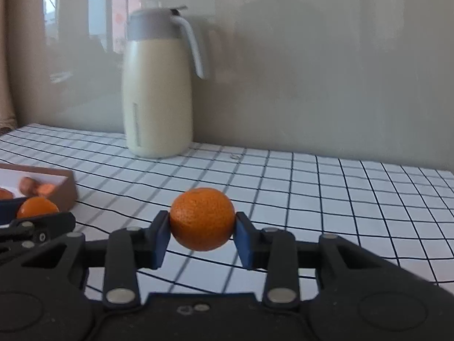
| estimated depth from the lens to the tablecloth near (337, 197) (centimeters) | 37.3 |
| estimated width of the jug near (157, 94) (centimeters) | 13.1 |
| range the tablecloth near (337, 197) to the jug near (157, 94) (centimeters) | 34.0 |
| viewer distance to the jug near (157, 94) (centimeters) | 46.4 |
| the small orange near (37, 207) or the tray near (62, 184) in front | small orange |
